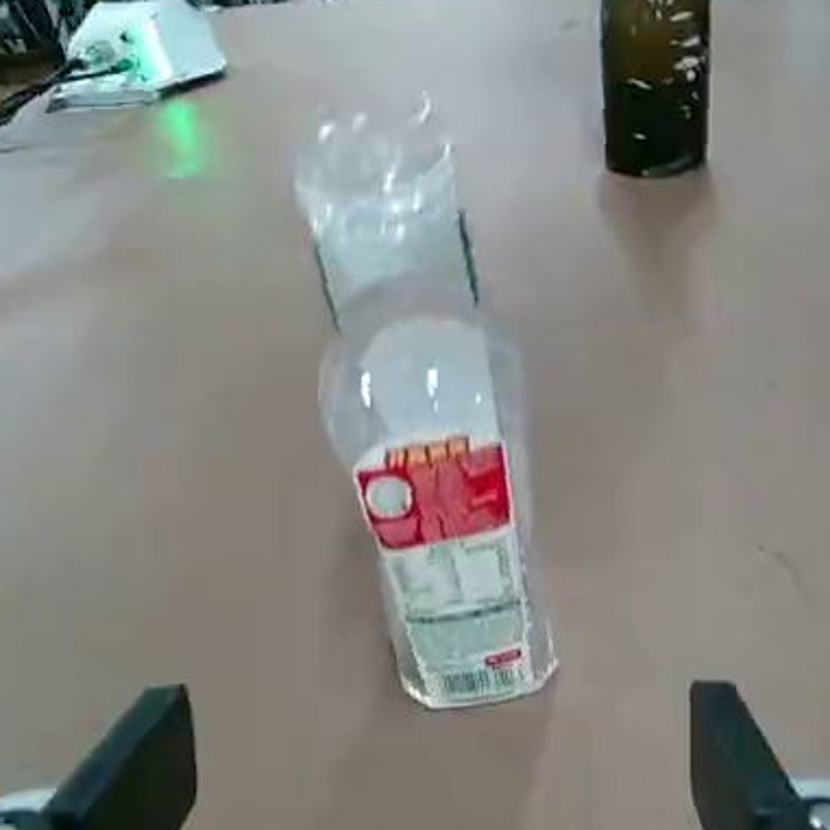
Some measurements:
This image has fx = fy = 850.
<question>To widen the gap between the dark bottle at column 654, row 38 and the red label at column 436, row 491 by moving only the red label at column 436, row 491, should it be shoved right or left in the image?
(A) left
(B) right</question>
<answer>A</answer>
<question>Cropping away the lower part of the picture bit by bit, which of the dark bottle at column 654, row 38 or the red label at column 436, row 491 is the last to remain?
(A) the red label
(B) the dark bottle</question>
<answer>B</answer>
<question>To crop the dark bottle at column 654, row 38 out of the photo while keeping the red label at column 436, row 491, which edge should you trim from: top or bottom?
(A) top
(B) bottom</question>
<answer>A</answer>
